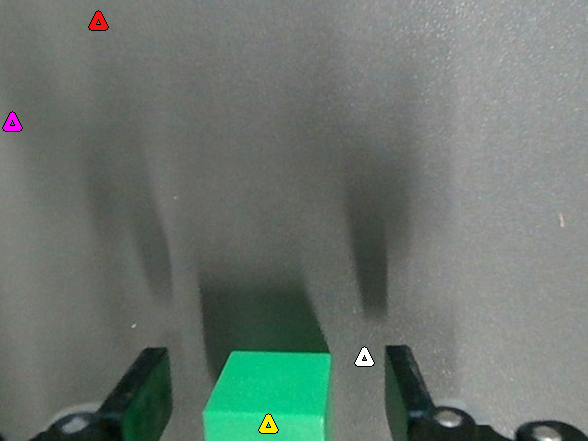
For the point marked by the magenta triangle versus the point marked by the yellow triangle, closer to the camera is the point marked by the yellow triangle.
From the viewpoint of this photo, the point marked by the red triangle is 15.3cm away.
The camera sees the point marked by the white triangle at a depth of 17.2cm.
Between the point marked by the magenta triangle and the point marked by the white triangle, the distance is 13.7cm.
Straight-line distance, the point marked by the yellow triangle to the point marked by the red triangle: 12.6cm.
